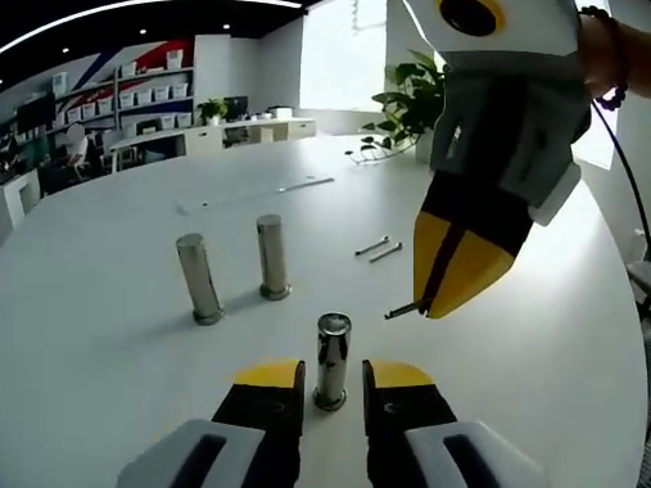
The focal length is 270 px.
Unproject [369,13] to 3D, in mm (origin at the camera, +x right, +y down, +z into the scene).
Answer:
(558, -2965, 2535)

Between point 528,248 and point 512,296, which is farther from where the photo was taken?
point 528,248

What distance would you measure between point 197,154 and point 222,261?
732 millimetres

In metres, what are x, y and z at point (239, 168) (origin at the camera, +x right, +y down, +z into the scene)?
(-0.203, -0.177, 0.605)

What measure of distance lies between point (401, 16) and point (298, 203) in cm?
308.7

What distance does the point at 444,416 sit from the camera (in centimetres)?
6.1

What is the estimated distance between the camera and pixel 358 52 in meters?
2.915

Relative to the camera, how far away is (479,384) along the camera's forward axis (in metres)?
0.135

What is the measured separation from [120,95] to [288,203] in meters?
4.955

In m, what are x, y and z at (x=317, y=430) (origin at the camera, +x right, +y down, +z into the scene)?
(-0.004, 0.096, 0.116)

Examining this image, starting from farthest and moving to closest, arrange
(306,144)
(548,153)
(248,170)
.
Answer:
(306,144) > (248,170) > (548,153)

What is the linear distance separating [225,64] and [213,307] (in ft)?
18.785

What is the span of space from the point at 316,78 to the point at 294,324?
172.52 inches

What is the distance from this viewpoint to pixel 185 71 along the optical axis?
3.738 metres

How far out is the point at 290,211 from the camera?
37.4 centimetres

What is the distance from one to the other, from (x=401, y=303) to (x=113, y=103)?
5.135 meters

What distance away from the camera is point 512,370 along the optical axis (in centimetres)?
14.0

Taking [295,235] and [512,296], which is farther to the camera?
[295,235]

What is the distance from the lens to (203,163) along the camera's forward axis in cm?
67.8

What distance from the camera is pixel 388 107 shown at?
2.262 feet

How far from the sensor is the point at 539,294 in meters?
0.210

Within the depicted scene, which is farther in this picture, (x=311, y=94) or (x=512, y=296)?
(x=311, y=94)

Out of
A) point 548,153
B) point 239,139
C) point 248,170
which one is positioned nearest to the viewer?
point 548,153
